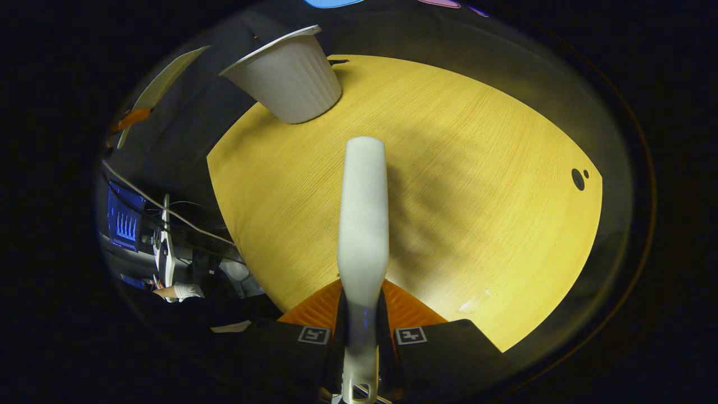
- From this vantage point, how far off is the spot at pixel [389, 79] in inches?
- Approx. 10.2 in
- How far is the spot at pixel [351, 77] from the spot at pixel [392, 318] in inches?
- Approx. 17.1 in
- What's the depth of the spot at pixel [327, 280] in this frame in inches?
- Approx. 8.0 in
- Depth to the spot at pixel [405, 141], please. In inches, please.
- Approx. 8.5 in
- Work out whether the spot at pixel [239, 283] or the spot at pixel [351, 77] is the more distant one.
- The spot at pixel [239, 283]
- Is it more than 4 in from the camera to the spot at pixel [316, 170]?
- Yes
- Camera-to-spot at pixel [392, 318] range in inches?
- Approx. 3.4 in
